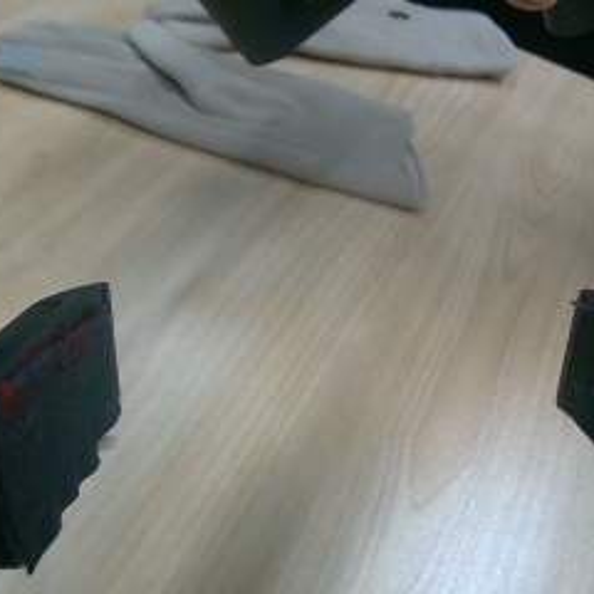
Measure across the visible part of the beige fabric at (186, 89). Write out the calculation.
Physical span: about 25.0 cm
Opposite edges: (14, 30), (419, 170)
Apparent span = sqrt((419 - 14)^2 + (170 - 30)^2) = 429 px
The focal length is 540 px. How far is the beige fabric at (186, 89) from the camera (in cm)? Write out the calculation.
Depth = focal length * physical span / apparent span = 540 * 25.0 / 429 = 31.5 cm
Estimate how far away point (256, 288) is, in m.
0.234
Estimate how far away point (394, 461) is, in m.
0.196
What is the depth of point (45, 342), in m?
0.074
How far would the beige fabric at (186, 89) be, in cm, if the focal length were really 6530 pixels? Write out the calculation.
Depth = focal length * physical span / apparent span = 6530 * 25.0 / 429 = 380.5 cm
